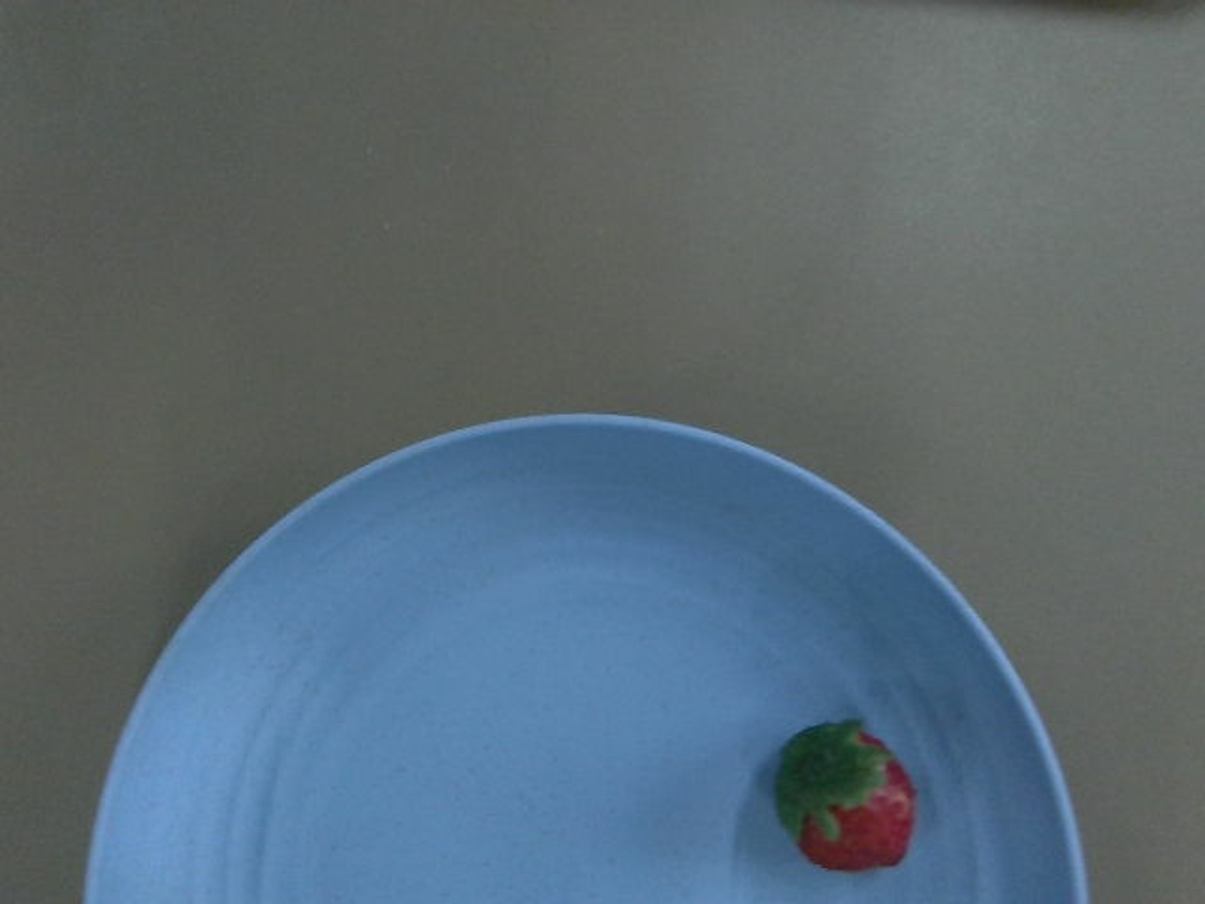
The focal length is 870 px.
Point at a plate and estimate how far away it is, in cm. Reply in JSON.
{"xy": [516, 667], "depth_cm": 22.3}
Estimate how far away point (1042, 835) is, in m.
0.198
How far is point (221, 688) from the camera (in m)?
0.209
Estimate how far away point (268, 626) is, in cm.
21.1
